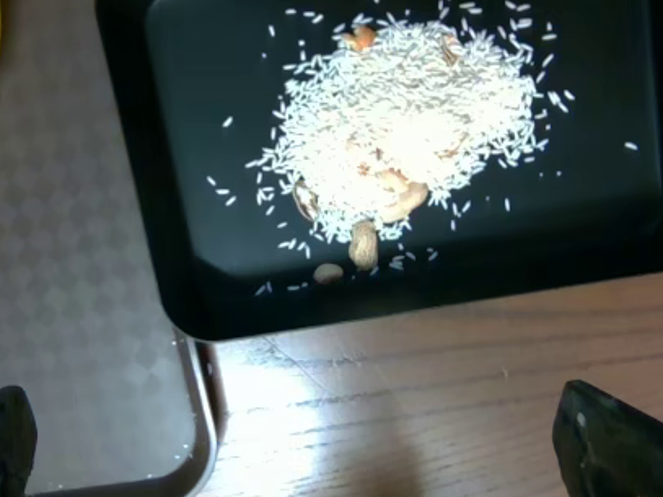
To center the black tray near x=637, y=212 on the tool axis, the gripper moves 18.3 cm to the right and 3.0 cm down.
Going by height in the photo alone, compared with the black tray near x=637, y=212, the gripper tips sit lower.
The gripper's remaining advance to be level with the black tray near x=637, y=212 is 18.3 cm.
